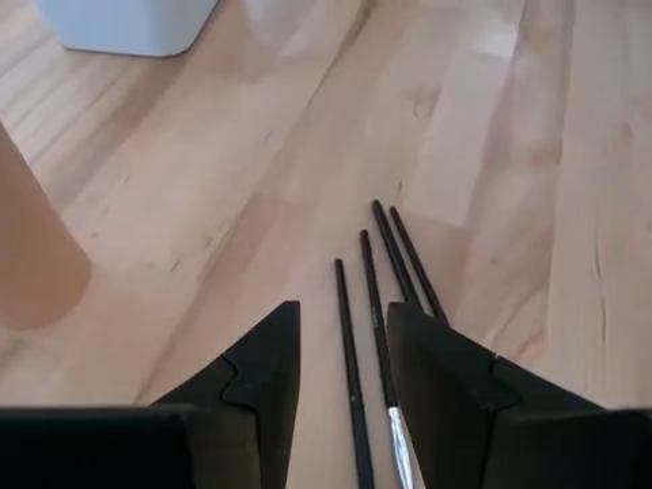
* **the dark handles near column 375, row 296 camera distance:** 24.6 cm
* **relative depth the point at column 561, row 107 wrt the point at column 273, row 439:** 27.0 cm
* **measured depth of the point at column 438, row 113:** 33.5 cm
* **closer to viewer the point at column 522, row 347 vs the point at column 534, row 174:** The point at column 522, row 347
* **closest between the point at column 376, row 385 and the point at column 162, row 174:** The point at column 376, row 385
